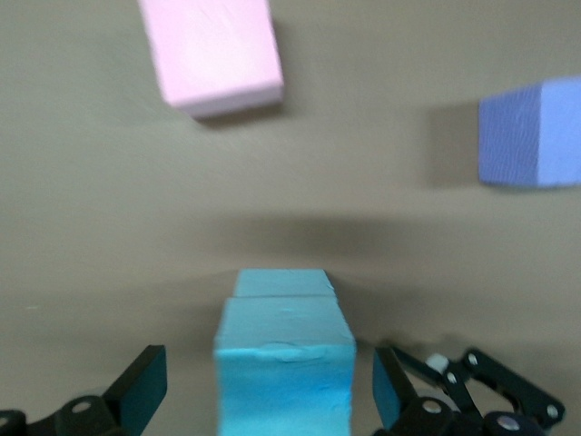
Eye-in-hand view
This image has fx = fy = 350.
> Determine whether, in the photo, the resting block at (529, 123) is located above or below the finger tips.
above
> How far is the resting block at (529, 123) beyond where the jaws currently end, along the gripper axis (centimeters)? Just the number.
5
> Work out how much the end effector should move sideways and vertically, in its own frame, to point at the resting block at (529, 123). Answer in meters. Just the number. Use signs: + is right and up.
0.15, 0.12
